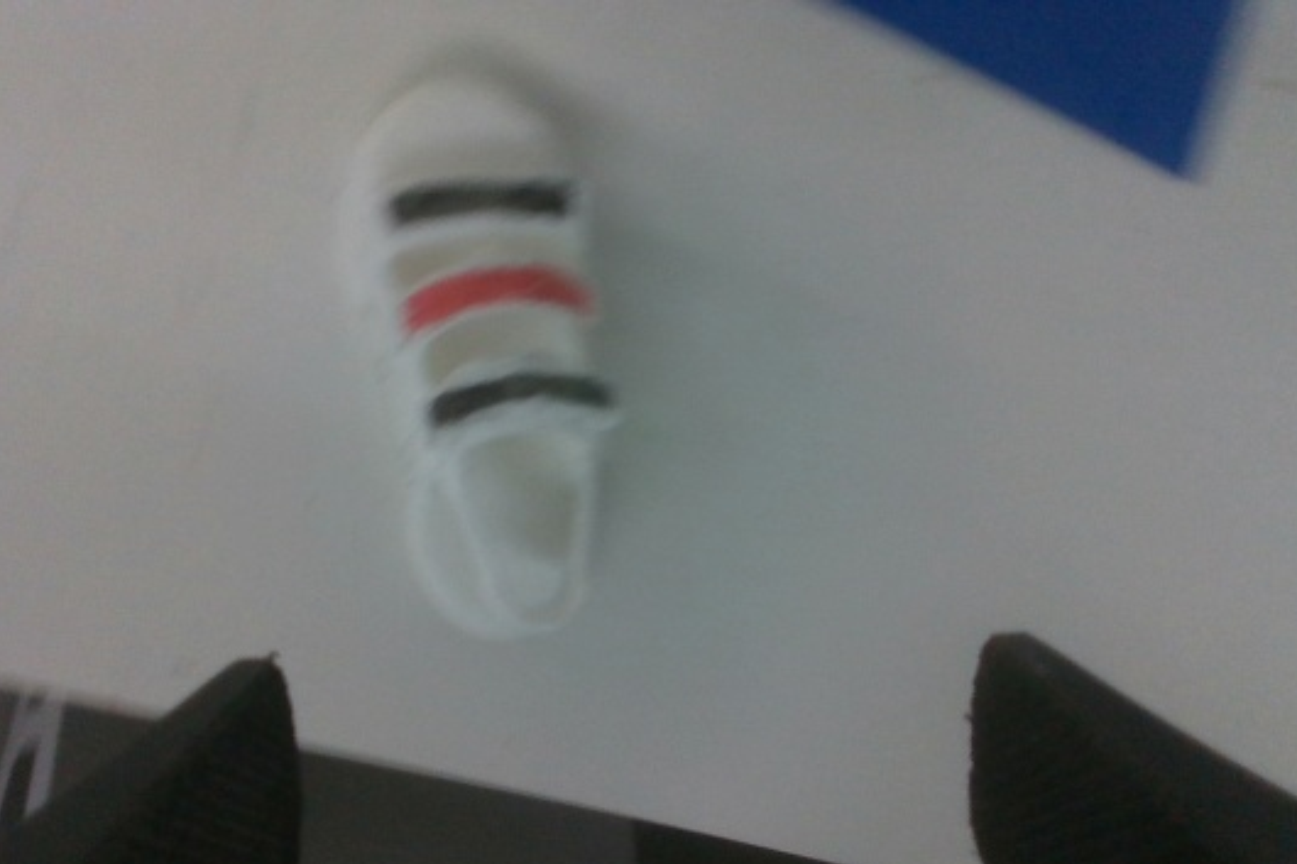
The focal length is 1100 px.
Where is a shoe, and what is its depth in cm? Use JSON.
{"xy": [488, 356], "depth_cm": 22.8}
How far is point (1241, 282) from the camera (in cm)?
32.6
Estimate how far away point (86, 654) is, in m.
0.258
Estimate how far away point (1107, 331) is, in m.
0.316
